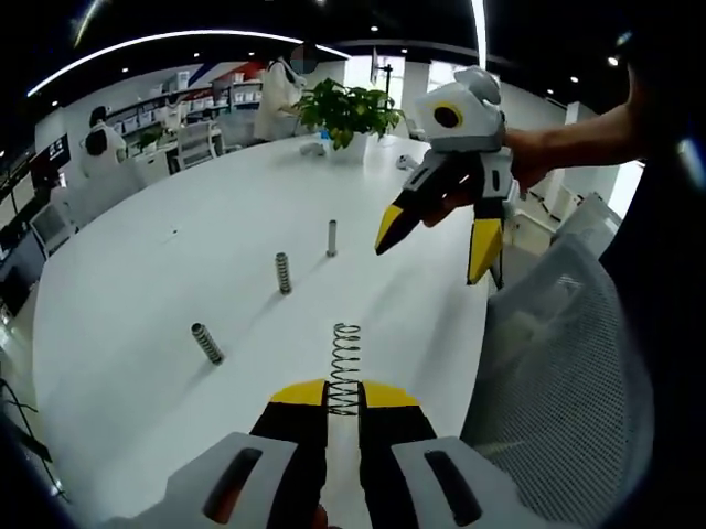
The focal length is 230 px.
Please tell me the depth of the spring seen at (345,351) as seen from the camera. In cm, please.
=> About 24.0 centimeters.
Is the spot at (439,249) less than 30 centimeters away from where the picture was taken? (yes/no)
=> No.
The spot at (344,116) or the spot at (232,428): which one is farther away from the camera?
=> The spot at (344,116).
